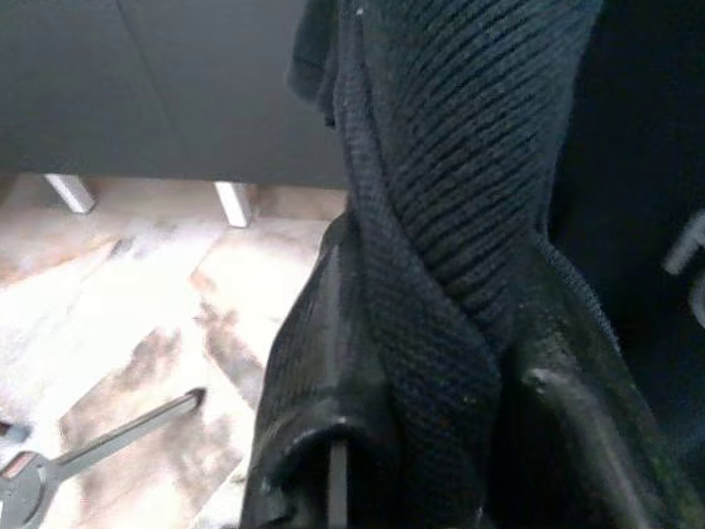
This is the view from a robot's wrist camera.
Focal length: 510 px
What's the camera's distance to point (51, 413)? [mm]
862 mm.
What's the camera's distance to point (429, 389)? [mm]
56 mm.
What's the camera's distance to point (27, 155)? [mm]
869 mm.
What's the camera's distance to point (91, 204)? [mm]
1132 mm.
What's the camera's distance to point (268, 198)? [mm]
1125 mm.
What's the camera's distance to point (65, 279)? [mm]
1047 mm.
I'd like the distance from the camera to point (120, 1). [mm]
599 mm.
